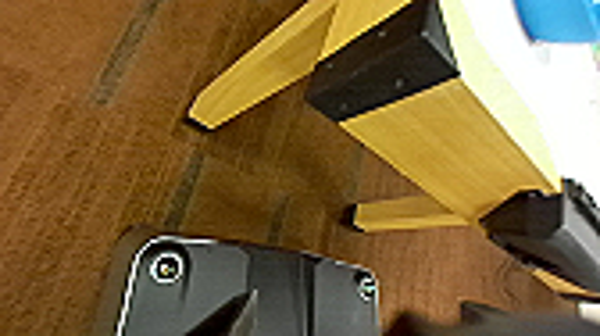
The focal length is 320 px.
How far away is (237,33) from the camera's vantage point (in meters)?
1.127

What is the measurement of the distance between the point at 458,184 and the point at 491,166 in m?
0.065

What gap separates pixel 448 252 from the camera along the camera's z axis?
1.634m

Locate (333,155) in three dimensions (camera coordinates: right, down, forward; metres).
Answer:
(0.136, -0.051, 1.295)

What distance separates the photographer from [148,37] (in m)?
0.942

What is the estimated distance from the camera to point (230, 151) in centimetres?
103.2

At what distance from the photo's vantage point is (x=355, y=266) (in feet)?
2.906

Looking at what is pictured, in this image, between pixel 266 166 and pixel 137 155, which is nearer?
pixel 137 155

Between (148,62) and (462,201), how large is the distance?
0.886 meters

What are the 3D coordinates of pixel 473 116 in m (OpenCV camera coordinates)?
(0.162, -0.049, 0.302)

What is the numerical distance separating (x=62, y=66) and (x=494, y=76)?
945 mm

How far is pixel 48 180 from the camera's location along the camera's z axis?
0.755 metres

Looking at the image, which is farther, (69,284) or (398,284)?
(398,284)

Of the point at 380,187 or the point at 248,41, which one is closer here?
the point at 248,41

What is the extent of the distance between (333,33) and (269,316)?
24.13 inches

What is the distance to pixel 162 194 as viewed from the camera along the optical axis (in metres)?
0.889

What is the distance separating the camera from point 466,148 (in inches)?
13.96
